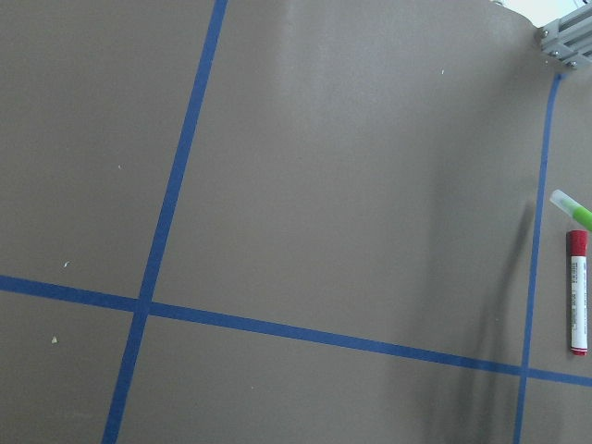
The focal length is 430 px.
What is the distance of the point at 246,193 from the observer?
14.34 inches

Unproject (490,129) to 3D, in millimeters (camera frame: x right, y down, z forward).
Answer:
(215, -105, 474)

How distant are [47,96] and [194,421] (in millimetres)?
269

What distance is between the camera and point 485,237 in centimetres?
45.9

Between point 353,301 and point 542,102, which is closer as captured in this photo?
point 353,301

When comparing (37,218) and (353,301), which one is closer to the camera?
(37,218)

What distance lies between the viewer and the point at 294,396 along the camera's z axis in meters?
0.366

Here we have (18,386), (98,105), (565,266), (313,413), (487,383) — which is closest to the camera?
(18,386)

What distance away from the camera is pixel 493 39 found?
1.596 feet

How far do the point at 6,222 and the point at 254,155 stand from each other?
190mm

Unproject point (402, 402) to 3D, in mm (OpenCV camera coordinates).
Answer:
(101, 169, 404)

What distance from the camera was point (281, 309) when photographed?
1.207 ft

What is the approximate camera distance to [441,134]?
1.470 ft

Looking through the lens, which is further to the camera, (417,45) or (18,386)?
(417,45)

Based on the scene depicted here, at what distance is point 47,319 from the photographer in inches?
11.93

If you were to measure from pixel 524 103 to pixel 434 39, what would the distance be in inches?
5.46

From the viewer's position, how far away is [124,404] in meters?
0.317

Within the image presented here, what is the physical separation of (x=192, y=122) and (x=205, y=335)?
0.173 metres

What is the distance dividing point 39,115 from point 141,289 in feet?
0.482

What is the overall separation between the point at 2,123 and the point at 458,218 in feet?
1.342

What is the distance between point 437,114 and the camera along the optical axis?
448 mm

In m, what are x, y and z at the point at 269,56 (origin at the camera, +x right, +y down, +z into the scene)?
(-0.023, -0.149, 0.382)

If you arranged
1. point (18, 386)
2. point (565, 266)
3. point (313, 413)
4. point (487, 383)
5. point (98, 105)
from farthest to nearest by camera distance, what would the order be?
point (565, 266)
point (487, 383)
point (313, 413)
point (98, 105)
point (18, 386)
